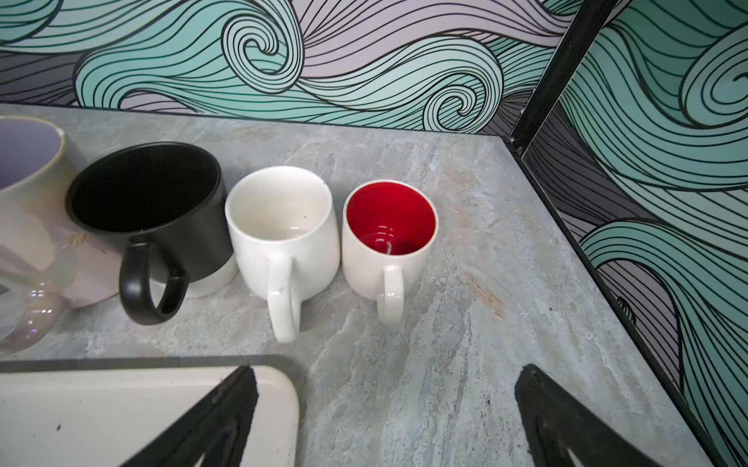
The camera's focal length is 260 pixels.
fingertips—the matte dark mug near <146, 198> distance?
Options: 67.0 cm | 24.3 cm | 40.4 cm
24.3 cm
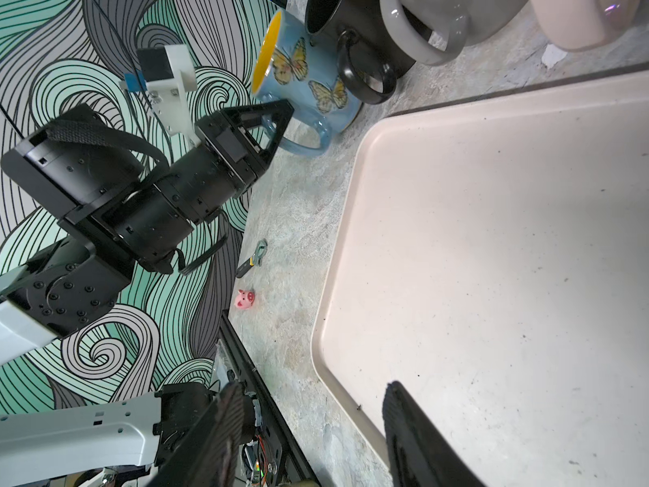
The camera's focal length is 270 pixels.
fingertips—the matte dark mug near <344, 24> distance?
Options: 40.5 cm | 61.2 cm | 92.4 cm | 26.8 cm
26.8 cm
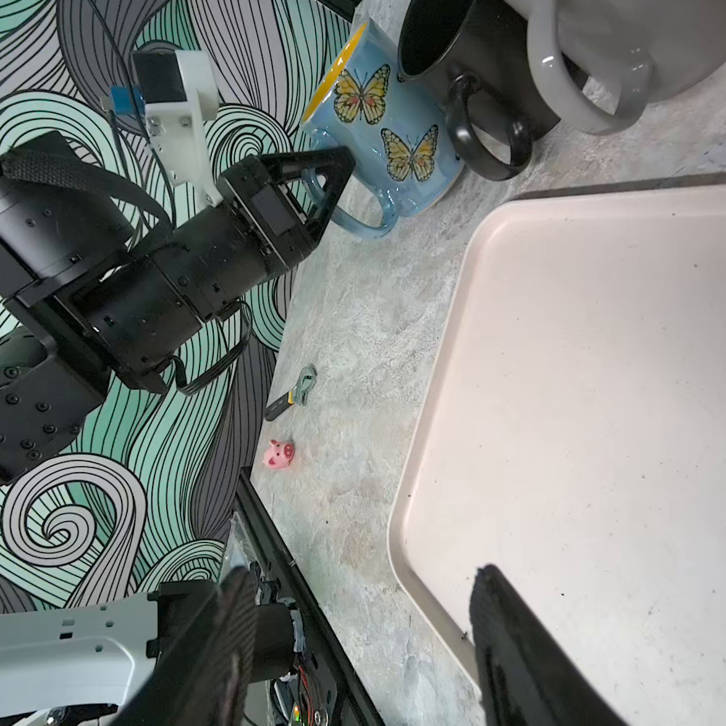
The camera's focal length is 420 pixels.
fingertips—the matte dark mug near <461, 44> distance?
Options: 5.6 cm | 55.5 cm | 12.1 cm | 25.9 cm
25.9 cm
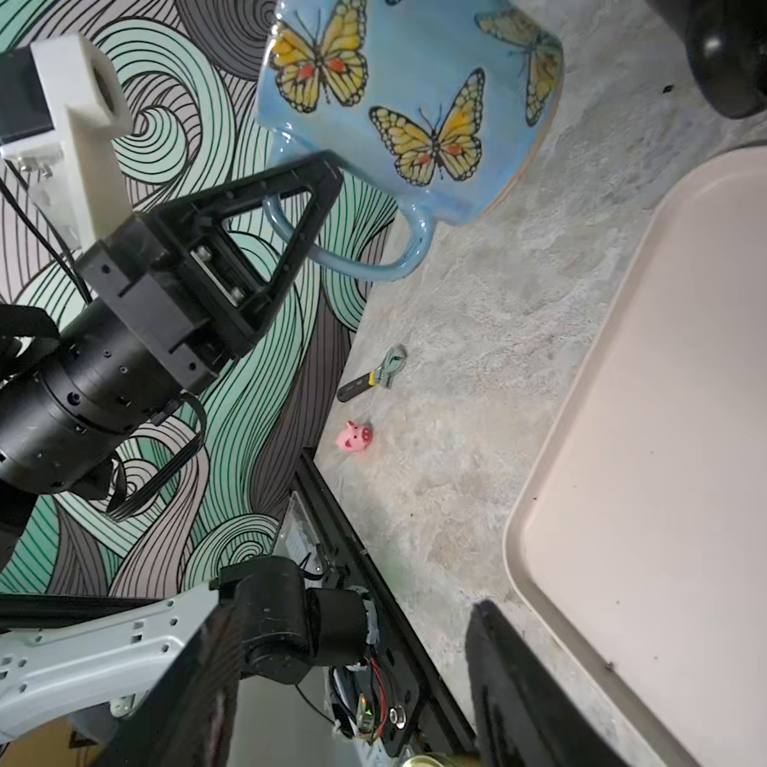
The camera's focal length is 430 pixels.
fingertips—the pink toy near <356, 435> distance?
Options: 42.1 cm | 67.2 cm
42.1 cm
